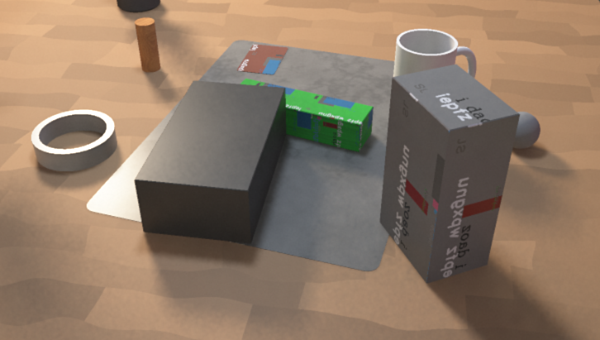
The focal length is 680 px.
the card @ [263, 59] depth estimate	38.4 inches.
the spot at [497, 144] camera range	21.6 inches.
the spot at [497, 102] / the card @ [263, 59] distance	19.1 inches.
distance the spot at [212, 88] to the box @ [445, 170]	13.0 inches.
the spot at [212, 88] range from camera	30.5 inches.
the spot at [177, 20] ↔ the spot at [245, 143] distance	18.8 inches.
